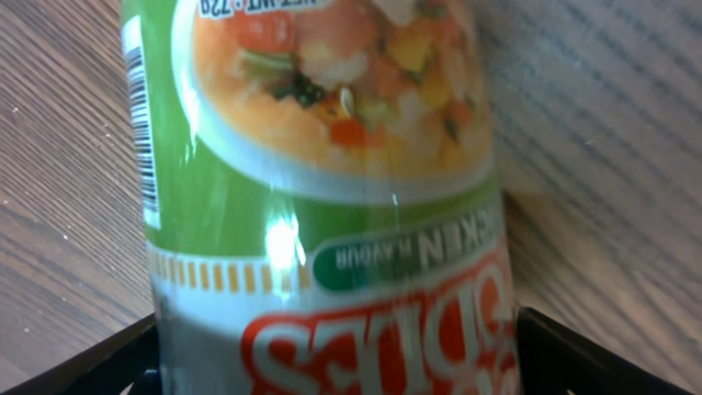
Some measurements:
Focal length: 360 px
> Please report the distance between the lens and the point at (128, 111). Tell me briefly.
Estimated at 5.3 inches.
> Please report the distance between the lens and the green-and-red plastic noodle cup at (328, 198). Tell me briefly.
Estimated at 2.3 inches.
> Please report the distance between the lens and the point at (212, 313). Tell me briefly.
Estimated at 2.4 inches.
> Please report the distance between the lens and the point at (527, 289). Tell me briefly.
Estimated at 5.0 inches.
> Please report the distance between the lens and the point at (212, 98). Tell me briefly.
Estimated at 2.3 inches.
> Please report the distance between the lens and the point at (20, 256). Tell me briefly.
Estimated at 7.0 inches.
> Between the green-and-red plastic noodle cup at (328, 198) and the point at (187, 179), how far is it? Tell me briefly.
Around 1.0 inches, point to point.
> How far back from the lens is the point at (169, 18)? Tell me briefly.
Somewhere near 2.4 inches.
